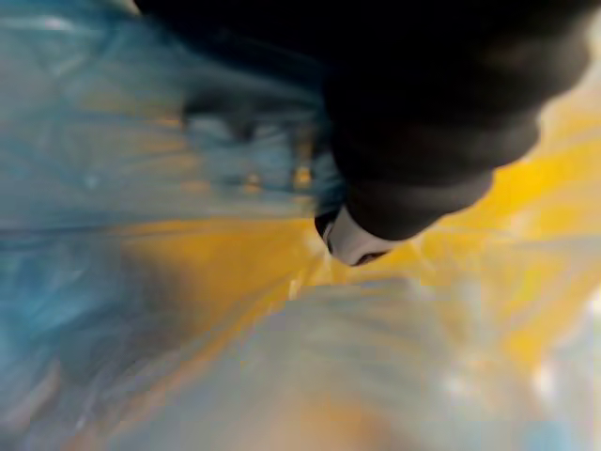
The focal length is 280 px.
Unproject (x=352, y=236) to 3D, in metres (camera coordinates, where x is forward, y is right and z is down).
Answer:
(0.095, 0.015, 0.001)

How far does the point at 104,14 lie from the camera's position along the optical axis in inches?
4.09

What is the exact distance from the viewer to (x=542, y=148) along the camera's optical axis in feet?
0.565

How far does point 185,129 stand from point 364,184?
8.2 centimetres

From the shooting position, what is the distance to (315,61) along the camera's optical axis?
76 millimetres

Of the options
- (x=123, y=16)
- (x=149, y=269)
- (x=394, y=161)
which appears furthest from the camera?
(x=149, y=269)

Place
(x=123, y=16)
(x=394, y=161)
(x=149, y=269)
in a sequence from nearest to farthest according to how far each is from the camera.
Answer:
(x=394, y=161), (x=123, y=16), (x=149, y=269)

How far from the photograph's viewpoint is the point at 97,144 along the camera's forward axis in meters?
0.122

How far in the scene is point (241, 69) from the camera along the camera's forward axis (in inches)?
4.06

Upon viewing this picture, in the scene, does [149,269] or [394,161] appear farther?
[149,269]

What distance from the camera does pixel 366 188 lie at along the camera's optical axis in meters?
0.083

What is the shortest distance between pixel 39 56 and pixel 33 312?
110 millimetres

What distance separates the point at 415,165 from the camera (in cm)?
7.3

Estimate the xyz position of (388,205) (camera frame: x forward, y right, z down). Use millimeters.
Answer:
(82, 23, -8)

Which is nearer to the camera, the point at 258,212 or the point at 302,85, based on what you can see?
the point at 302,85

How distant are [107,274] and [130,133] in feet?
0.233

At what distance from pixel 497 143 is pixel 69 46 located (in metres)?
0.153

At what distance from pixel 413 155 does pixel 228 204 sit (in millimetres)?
92

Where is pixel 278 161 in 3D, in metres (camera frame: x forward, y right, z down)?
(0.118, -0.013, -0.030)

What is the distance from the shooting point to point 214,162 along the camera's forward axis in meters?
0.123

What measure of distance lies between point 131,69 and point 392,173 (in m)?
0.110

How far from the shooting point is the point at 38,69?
0.112 meters

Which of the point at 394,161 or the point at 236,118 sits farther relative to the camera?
the point at 236,118
